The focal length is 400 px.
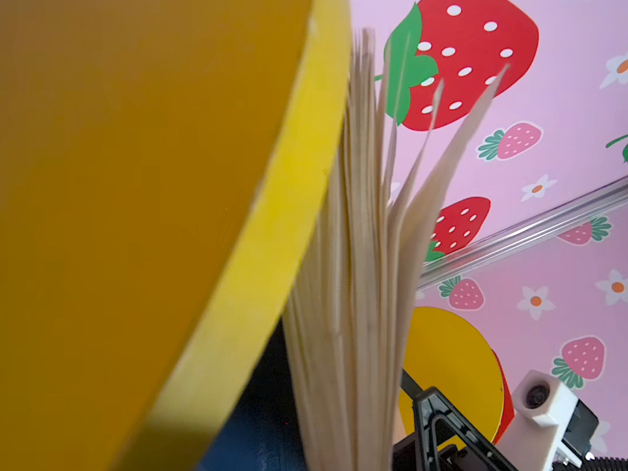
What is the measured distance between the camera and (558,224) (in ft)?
2.358

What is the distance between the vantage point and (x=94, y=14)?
0.084m

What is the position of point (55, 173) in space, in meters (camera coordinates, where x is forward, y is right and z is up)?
(0.067, -0.040, 0.009)

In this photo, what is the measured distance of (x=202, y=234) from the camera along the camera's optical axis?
4.7cm

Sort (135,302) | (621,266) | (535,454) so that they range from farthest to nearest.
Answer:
(621,266)
(535,454)
(135,302)

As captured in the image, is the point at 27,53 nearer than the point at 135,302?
No

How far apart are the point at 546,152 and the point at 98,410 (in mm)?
685

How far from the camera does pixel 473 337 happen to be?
1.595 ft

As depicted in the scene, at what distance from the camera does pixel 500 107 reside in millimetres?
504

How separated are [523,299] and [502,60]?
432mm

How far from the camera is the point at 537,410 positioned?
0.251m

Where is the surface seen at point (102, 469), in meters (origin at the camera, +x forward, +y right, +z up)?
(0.041, -0.021, -0.022)

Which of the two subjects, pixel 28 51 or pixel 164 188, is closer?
pixel 164 188

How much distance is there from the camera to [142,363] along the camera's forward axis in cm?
4.4

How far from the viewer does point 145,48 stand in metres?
0.070

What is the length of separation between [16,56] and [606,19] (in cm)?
55.5

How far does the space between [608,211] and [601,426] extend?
1.184ft

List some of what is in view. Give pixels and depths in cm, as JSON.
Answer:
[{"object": "yellow side panel", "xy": [46, 191], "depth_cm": 6.6}]
